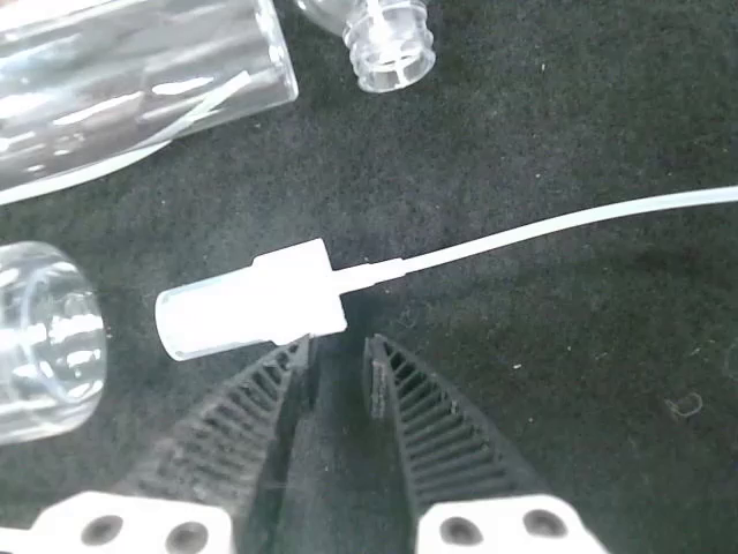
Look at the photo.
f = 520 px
### Range to pixel <533, 443>?
A. 264 mm B. 139 mm
B

### Range to pixel <565, 20>?
A. 261 mm B. 474 mm C. 144 mm D. 858 mm
C

### Range to pixel <347, 465>?
A. 280 mm B. 1163 mm C. 570 mm D. 137 mm
D

### Range to pixel <564, 167>?
A. 66 mm B. 142 mm
B

### Range to pixel <226, 352>?
A. 139 mm B. 59 mm C. 90 mm
A

### Range to pixel <577, 468>?
A. 84 mm B. 375 mm C. 138 mm D. 228 mm
C

### How far does the camera sit from pixel <492, 176>?
A. 219 mm B. 92 mm C. 142 mm D. 338 mm
C

